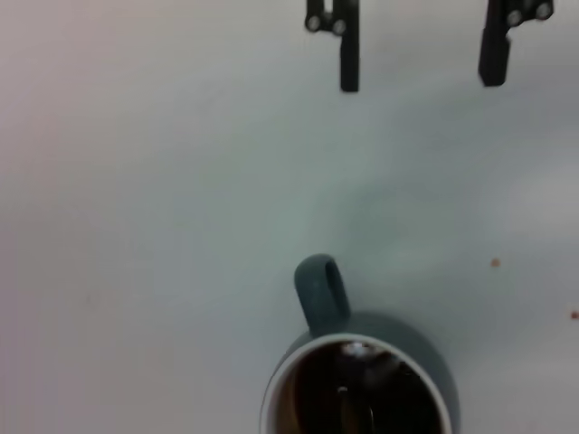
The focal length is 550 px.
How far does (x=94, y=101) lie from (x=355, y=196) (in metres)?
0.18

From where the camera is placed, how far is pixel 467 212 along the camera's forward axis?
30.6cm

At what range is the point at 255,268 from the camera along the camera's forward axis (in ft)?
1.08

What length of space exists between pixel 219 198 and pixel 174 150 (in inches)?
1.73

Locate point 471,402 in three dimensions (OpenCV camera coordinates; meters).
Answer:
(0.100, 0.098, 0.295)

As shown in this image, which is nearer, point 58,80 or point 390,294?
point 390,294

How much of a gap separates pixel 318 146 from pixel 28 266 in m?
0.20

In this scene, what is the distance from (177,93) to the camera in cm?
35.4

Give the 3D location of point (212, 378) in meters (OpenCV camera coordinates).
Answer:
(-0.042, 0.095, 0.328)

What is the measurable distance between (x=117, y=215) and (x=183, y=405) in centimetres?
12.5

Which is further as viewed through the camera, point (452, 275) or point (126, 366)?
point (126, 366)

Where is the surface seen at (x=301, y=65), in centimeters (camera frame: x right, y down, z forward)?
(1.1, -9.4, 33.7)

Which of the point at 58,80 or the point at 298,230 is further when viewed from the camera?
the point at 58,80

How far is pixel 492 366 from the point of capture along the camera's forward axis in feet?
0.97

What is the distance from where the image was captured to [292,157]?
1.090ft

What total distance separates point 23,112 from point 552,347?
356 mm

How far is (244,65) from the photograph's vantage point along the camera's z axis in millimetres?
345

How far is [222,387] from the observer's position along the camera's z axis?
1.070 feet

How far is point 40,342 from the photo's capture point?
356 mm

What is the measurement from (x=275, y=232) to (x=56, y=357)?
0.530 feet

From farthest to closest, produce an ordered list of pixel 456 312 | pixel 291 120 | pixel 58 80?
pixel 58 80 > pixel 291 120 > pixel 456 312

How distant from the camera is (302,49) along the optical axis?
1.109 feet

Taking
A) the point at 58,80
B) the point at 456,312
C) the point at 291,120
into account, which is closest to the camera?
the point at 456,312
